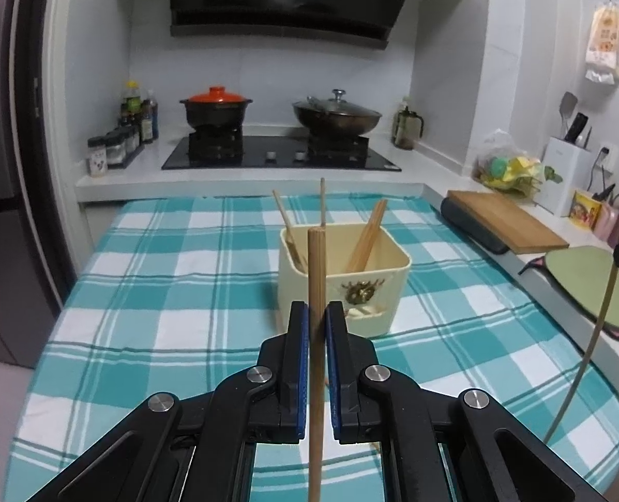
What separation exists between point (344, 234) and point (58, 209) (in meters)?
0.73

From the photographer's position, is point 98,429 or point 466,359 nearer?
point 98,429

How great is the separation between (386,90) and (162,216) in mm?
1108

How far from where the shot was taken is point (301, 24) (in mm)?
985

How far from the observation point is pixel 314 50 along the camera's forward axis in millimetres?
1132

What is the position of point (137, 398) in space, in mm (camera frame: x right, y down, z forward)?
(-204, 179, 312)

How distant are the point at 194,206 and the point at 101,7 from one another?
2.419 ft

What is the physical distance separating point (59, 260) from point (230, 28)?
104.0 cm

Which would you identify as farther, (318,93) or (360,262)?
(318,93)

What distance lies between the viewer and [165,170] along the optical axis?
2.651 ft

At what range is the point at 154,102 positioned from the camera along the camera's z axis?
1.05 metres

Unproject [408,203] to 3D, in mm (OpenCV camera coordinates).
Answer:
(288, -135, 889)

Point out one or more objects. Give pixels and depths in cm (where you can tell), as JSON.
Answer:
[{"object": "green mat", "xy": [574, 272], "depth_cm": 48.7}, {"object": "stove", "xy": [280, 152]}, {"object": "wooden chopstick", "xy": [316, 405]}, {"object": "cream utensil box", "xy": [358, 286], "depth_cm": 37.8}, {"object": "teal checked tablecloth", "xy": [171, 301], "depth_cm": 46.5}, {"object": "cutting board", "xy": [508, 219], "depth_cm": 67.9}]

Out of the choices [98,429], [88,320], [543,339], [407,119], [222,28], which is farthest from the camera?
[407,119]

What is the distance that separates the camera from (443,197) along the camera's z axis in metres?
0.82

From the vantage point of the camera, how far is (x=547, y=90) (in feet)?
2.46

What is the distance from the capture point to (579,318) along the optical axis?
1.311 ft

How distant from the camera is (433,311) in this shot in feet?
1.64
